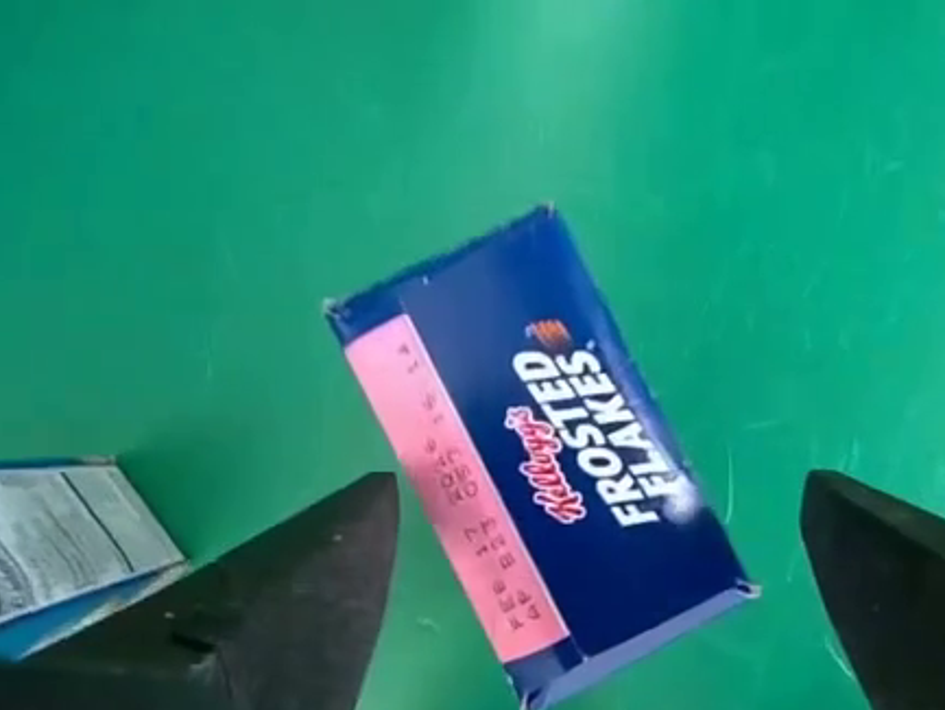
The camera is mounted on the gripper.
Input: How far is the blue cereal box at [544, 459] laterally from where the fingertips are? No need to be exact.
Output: Estimate: 0.01 meters to the left.
